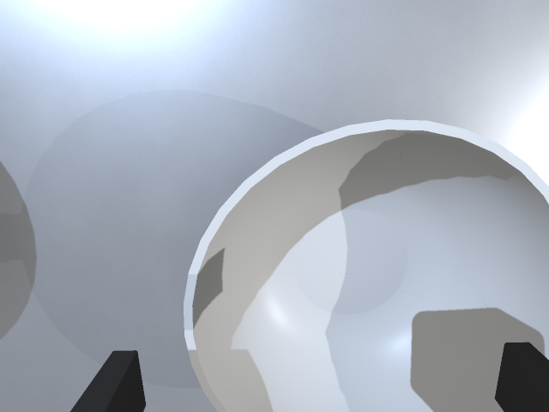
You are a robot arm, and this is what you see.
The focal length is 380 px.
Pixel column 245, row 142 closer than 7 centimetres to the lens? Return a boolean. false
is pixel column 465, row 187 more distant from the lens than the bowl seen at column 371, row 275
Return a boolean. false
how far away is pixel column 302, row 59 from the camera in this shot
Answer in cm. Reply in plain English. Along the camera's viewing axis, pixel column 302, row 59 is 15.9 centimetres out.
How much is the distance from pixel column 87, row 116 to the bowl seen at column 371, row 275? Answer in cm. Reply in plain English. The distance of pixel column 87, row 116 from the bowl seen at column 371, row 275 is about 14.8 centimetres.
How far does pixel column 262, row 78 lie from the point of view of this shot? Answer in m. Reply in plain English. The camera sees pixel column 262, row 78 at a depth of 0.160 metres.
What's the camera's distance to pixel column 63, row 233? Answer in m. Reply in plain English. From the lens, pixel column 63, row 233 is about 0.176 metres away.
